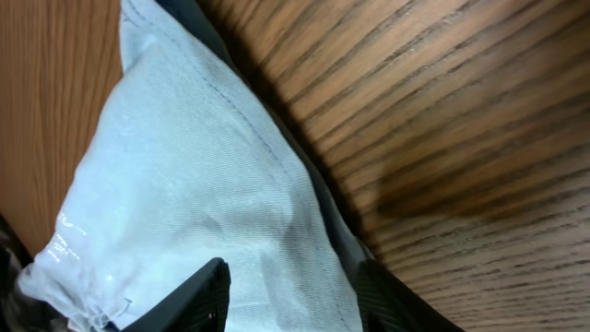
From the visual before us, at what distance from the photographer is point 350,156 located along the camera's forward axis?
104 mm

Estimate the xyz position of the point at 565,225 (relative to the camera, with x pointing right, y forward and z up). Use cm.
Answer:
(7.2, 7.8, -1.6)

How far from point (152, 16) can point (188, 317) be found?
0.10 m

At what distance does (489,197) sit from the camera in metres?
0.09

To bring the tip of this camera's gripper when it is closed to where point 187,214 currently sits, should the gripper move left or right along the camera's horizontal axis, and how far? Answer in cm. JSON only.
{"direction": "left", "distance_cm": 5.5}

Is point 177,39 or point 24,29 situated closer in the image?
point 177,39

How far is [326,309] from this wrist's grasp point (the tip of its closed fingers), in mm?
31

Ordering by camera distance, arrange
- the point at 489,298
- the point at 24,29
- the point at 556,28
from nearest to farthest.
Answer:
the point at 556,28 < the point at 489,298 < the point at 24,29

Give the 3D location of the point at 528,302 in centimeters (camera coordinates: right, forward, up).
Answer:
(7.3, 9.1, -4.2)

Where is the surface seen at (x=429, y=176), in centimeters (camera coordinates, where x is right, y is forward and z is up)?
(4.2, 9.2, -0.4)

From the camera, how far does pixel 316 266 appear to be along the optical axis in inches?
4.43

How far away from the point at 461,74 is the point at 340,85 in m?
0.03

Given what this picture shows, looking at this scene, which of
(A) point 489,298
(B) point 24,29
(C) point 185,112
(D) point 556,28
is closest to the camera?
(D) point 556,28

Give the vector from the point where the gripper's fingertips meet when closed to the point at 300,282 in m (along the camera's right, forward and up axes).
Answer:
(0.003, 0.023, -0.012)

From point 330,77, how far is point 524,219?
0.228 feet

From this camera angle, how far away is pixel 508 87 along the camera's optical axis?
2.85 inches

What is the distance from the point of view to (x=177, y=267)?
18.6cm

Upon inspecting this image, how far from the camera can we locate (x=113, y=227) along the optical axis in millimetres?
218

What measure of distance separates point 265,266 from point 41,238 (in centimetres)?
49.5

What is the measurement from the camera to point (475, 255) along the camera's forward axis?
0.309 feet

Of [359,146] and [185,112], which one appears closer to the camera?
[359,146]

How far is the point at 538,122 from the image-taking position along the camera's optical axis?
7.2 centimetres

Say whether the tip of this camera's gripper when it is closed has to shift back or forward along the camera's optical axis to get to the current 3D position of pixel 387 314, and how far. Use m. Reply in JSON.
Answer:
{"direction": "back", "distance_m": 0.027}

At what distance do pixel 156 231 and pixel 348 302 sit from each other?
128 millimetres

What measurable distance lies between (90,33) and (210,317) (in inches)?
6.47

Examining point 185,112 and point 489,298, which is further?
point 185,112

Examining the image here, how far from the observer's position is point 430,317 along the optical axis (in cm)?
5.8
